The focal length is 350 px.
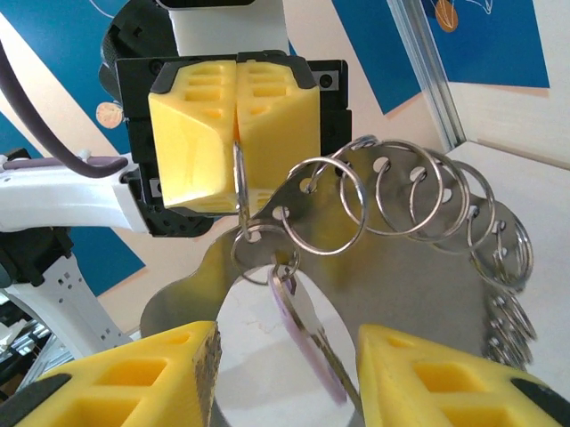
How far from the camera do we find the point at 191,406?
0.070 metres

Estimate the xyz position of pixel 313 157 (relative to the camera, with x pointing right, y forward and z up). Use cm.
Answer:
(0.8, 9.1, 1.5)

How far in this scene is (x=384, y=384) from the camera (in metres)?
0.069

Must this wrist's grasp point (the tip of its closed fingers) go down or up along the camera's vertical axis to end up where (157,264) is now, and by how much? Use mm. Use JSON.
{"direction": "down", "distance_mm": 86}

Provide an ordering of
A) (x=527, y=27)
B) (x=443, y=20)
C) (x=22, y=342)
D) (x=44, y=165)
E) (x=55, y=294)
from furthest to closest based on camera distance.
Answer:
(x=22, y=342)
(x=443, y=20)
(x=527, y=27)
(x=55, y=294)
(x=44, y=165)

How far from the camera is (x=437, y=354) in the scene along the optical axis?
0.238ft

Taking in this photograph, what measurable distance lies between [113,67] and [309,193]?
0.609 feet

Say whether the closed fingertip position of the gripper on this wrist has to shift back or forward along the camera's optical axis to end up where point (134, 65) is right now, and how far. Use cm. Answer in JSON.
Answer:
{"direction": "forward", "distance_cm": 4.9}

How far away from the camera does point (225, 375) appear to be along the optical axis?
1.891ft

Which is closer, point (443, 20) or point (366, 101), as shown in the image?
point (443, 20)

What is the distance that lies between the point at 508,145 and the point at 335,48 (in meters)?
0.390

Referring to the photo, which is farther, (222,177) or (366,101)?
(366,101)

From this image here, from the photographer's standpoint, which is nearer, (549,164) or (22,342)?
(549,164)

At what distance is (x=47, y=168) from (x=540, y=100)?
666 millimetres

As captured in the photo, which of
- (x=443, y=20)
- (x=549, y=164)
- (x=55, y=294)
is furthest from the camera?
(x=443, y=20)

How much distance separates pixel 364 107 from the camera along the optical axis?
0.765 meters

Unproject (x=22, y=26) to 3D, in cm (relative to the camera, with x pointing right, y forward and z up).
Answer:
(-45.6, 60.7, 32.8)

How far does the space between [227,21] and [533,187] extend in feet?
1.900

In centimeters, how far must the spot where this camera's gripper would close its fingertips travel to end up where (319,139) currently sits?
5.5

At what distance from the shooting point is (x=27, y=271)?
14.72 inches

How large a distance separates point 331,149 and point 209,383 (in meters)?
0.116

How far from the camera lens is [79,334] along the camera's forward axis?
1.470 feet

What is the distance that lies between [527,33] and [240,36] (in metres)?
0.526

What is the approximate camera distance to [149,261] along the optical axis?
2.662 feet

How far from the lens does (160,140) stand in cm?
9.5

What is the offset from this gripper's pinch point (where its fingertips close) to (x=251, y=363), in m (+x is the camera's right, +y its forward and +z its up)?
(-0.053, 0.475, -0.211)

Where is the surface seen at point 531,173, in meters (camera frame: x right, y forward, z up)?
(0.414, 0.578, 0.066)
